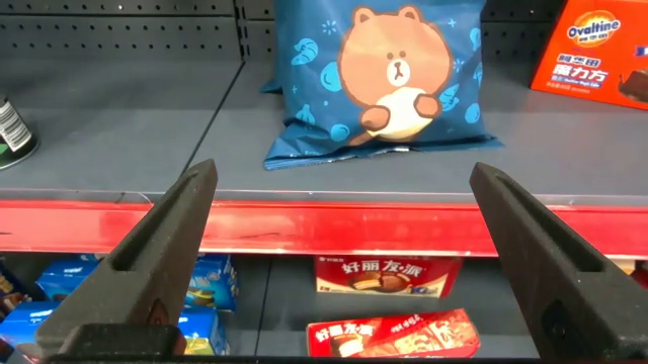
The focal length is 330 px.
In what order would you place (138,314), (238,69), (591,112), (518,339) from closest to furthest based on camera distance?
(138,314)
(591,112)
(238,69)
(518,339)

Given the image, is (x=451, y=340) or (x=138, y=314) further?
(x=451, y=340)

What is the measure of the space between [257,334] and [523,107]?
1.760ft

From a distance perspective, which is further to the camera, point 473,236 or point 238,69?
point 238,69

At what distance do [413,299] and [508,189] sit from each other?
0.577m

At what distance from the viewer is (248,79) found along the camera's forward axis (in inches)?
16.78

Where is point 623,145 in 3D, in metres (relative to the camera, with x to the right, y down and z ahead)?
(0.286, -0.035, 0.312)

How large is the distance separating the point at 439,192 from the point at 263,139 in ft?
0.561

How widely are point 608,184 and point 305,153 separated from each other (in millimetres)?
254

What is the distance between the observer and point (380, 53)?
0.845 ft

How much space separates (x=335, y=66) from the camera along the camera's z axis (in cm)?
26.1

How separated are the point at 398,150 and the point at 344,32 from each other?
11.3cm

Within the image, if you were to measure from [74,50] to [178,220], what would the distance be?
538 mm

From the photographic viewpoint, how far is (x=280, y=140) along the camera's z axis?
0.299m

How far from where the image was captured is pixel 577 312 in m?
0.071

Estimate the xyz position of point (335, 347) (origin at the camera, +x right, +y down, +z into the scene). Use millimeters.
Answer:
(19, 238, 472)

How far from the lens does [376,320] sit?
19.92 inches

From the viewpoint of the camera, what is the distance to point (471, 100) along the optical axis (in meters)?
0.276

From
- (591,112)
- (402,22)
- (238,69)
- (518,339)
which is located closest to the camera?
(402,22)

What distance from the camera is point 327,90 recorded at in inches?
10.47

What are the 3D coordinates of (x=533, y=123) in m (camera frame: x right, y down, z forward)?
(0.218, -0.060, 0.340)

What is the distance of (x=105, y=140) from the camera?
0.319 m

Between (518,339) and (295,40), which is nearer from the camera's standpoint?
(295,40)
